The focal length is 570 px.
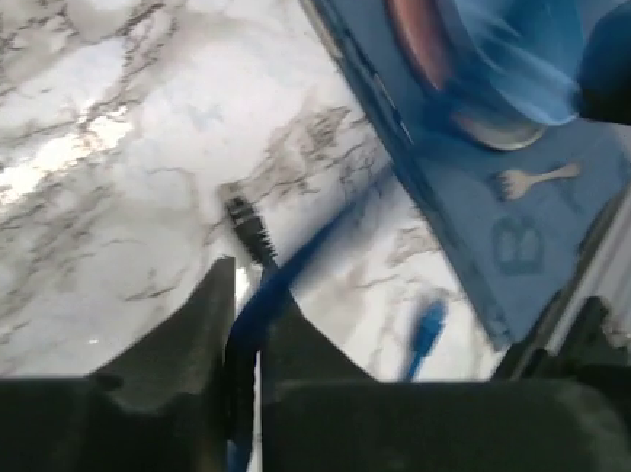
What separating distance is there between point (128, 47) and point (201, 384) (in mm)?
231

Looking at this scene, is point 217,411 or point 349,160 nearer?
point 217,411

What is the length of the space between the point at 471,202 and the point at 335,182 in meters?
0.120

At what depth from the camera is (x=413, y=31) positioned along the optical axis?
38.3cm

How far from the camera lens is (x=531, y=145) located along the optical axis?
0.471m

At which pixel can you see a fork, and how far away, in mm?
(541, 176), 474 mm

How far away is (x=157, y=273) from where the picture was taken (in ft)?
0.845

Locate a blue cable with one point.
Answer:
(297, 263)

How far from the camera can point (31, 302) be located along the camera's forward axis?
0.726 feet

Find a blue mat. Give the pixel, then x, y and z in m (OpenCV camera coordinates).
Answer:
(479, 234), at (0.114, -0.001, 0.406)

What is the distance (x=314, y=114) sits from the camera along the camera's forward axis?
1.102 ft

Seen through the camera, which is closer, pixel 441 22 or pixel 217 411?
pixel 217 411

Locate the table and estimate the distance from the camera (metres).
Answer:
[101,45], 0.256 metres

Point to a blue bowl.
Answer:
(508, 2)

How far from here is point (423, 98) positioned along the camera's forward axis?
1.275ft

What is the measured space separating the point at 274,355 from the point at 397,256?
0.277 meters

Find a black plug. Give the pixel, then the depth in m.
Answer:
(247, 227), 0.286 m

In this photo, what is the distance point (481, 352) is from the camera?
0.398 meters

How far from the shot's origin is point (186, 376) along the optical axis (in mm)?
80

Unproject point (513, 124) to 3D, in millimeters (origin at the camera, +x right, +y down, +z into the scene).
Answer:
(152, -86, 443)

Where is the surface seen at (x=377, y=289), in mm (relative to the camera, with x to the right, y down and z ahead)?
(36, 32, 345)

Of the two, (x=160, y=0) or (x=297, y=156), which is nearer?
(x=160, y=0)

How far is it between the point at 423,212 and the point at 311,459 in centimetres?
35.8
